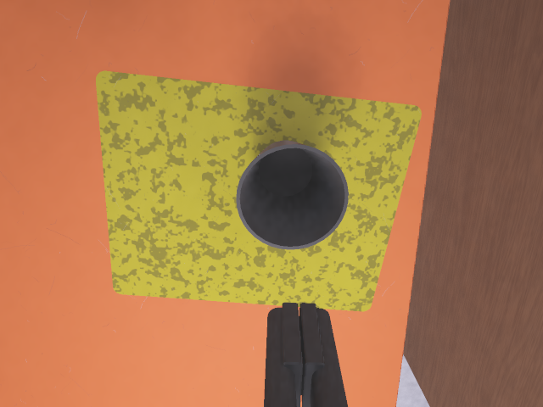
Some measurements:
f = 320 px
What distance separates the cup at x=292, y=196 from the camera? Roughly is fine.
35cm
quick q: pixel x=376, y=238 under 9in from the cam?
No
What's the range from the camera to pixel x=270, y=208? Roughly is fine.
32cm
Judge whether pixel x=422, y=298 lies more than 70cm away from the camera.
Yes
